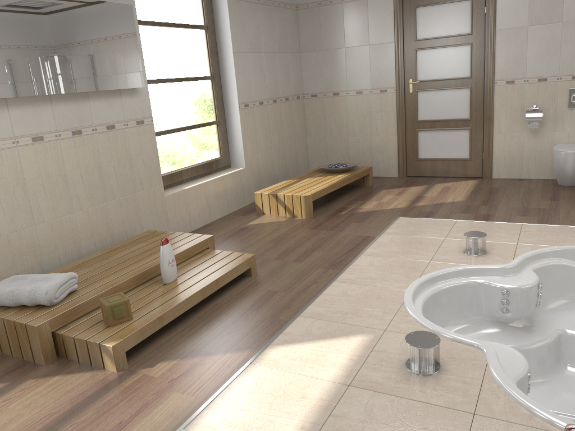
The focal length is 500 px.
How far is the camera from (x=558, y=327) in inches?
124

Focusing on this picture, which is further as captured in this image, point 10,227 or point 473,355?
point 10,227

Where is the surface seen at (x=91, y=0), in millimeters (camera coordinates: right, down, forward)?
(-1331, -1457, 3378)

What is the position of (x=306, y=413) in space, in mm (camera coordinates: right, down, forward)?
(76, 775, 1950)

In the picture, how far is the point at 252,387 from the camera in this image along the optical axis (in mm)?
2145

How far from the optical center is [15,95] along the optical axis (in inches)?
116

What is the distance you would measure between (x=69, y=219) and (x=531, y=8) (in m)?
4.72

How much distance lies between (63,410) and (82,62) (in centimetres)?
227

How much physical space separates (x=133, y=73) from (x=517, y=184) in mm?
3931

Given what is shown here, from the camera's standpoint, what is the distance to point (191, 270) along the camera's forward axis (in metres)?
3.20

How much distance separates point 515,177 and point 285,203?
2.64 m

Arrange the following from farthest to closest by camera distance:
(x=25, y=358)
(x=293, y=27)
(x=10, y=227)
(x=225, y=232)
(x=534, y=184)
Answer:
1. (x=293, y=27)
2. (x=534, y=184)
3. (x=225, y=232)
4. (x=10, y=227)
5. (x=25, y=358)

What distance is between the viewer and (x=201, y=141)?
4.93 metres

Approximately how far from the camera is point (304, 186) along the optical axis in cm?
503

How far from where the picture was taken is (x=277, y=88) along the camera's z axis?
5.81 metres

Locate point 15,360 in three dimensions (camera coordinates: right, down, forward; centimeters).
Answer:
(-139, 74, 255)

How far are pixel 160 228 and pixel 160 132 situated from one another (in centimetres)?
87

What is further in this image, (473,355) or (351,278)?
(351,278)

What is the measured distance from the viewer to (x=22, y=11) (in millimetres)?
2957

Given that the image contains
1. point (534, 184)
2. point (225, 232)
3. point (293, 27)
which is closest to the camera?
point (225, 232)

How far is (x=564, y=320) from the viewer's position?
127 inches

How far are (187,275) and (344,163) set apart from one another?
3146mm

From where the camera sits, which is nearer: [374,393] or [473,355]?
[374,393]
